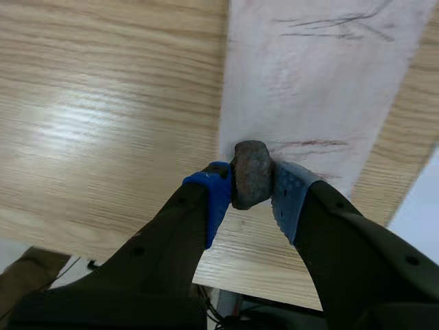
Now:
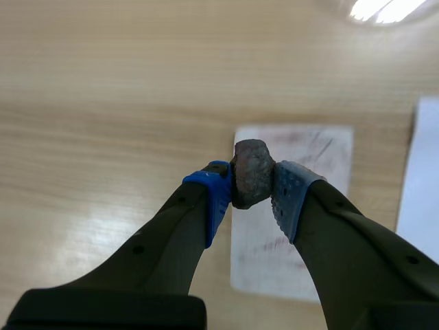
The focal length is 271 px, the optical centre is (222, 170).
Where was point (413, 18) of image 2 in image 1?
out of view
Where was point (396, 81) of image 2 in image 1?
out of view
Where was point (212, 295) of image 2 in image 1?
hidden
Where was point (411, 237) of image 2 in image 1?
out of view
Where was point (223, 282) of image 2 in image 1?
hidden
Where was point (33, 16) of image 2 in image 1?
out of view
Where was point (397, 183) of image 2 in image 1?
out of view
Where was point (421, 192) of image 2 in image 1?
out of view
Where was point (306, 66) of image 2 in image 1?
out of view
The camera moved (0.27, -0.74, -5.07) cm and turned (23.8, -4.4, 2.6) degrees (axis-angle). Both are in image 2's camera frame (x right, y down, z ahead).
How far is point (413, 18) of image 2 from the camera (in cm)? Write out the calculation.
Match in image 1: out of view, so can't triangulate
Estimated depth ~ 13.4 cm
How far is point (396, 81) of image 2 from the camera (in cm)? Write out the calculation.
Match in image 1: out of view, so can't triangulate
Estimated depth ~ 14.0 cm
